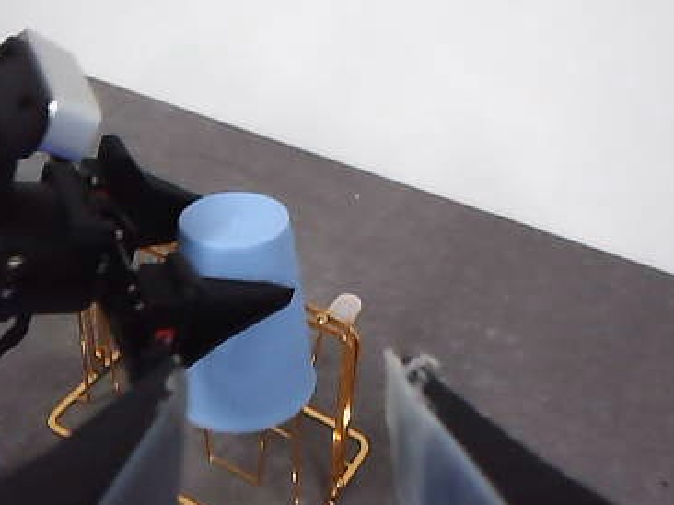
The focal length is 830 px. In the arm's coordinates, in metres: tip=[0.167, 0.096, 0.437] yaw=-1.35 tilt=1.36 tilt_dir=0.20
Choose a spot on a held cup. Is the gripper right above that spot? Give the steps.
Held cup: at (251, 378)
Going straight down, the gripper lands: below the image
Offset right in the image ≈ -0.002 m
Offset up in the image ≈ 0.214 m
Image right, in the arm's axes = (cos(yaw), sin(yaw)) = (cos(-1.35), sin(-1.35)) = (0.219, -0.976)
Image up, in the arm's axes = (-sin(yaw), cos(yaw)) = (0.976, 0.219)
Move = offset right · image right + offset up · image up = -0.002 · (0.219, -0.976) + 0.214 · (0.976, 0.219) = (0.208, 0.049) m
Goal = tip + move = (0.167, 0.096) + (0.208, 0.049) = (0.375, 0.145) m
Distance to move = √(0.208² + 0.049²) = 0.214 m
Lined up (within 0.02 m)? 0.214 ≥ 0.02, so no
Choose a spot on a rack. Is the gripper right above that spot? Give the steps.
Rack: at (347, 393)
Going straight down, the gripper lands: below the image
Offset right in the image ≈ 0.065 m
Offset up in the image ≈ 0.298 m
Image right, in the arm's axes = (cos(yaw), sin(yaw)) = (cos(-1.35), sin(-1.35)) = (0.219, -0.976)
Image up, in the arm's axes = (-sin(yaw), cos(yaw)) = (0.976, 0.219)
Move = offset right · image right + offset up · image up = 0.065 · (0.219, -0.976) + 0.298 · (0.976, 0.219) = (0.305, 0.002) m
Goal = tip + move = (0.167, 0.096) + (0.305, 0.002) = (0.472, 0.098) m
Distance to move = √(0.305² + 0.002²) = 0.305 m
Lined up (within 0.02 m)? 0.305 ≥ 0.02, so no
